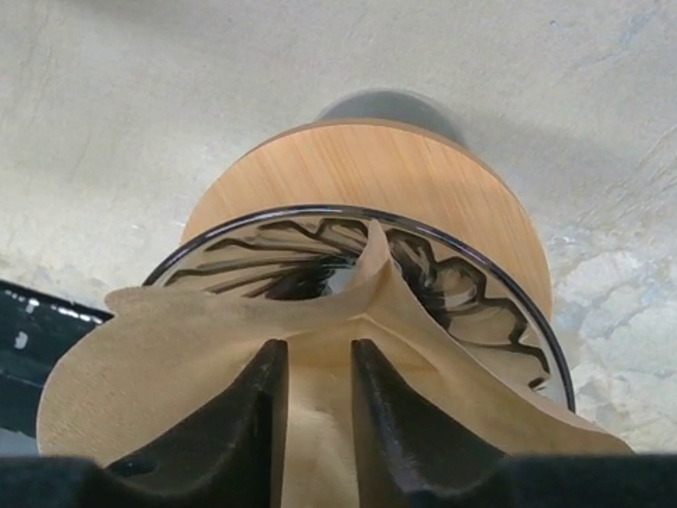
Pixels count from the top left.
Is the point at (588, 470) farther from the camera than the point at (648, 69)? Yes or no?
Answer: no
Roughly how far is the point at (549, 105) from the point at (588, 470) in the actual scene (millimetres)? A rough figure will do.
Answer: 291 mm
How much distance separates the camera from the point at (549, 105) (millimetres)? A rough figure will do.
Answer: 298 mm
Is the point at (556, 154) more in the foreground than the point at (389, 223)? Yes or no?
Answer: no
